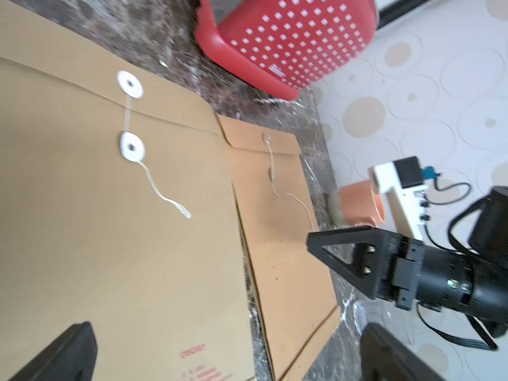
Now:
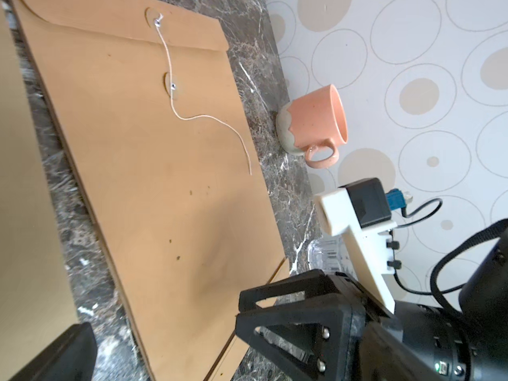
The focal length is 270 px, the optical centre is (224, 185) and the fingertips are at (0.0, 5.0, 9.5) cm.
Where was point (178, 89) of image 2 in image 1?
[275, 177]
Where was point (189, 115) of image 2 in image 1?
[280, 193]
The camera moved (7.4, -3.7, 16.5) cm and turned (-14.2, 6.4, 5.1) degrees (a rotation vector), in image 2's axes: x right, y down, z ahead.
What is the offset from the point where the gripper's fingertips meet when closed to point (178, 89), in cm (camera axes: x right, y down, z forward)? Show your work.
In image 1: (275, 177)
Lens distortion: small
Without the rotation = (275, 177) rotated by (14.2, -6.4, -5.1) degrees = (242, 105)
Disparity in x = 242 − 178 = 64 px
Pixels from centre = 242 − 224 = 18 px
Depth = (focal length × move right − pixels from centre × move ahead) ÷ disparity = (270 × 7.4 − 18 × 16.5) ÷ 64 = (1998 − 297) ÷ 64 = 1701 ÷ 64 = 26.6 cm
Right of the camera ≈ -4.5 cm
Down from the camera ≈ -8.8 cm
Offset = (right, down, depth) − fingertips = (-4.5, -8.8, 26.6) − (0.0, 5.0, 9.5) = (-4.5, -13.8, 17.1) cm
Between the fingers? no
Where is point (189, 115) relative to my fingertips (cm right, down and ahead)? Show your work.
In image 1: (280, 193)
Lens distortion: small
Without the rotation = (280, 193) rotated by (14.2, -6.4, -5.1) degrees = (248, 122)
Disparity in x = 248 − 189 = 59 px
Pixels from centre = 248 − 224 = 24 px
Depth = (focal length × move right − pixels from centre × move ahead) ÷ disparity = (270 × 7.4 − 24 × 16.5) ÷ 59 = (1998 − 396) ÷ 59 = 1602 ÷ 59 = 27.2 cm
Right of the camera ≈ -3.4 cm
Down from the camera ≈ -6.5 cm
Offset = (right, down, depth) − fingertips = (-3.4, -6.5, 27.2) − (0.0, 5.0, 9.5) = (-3.4, -11.5, 17.7) cm
Between the fingers? no
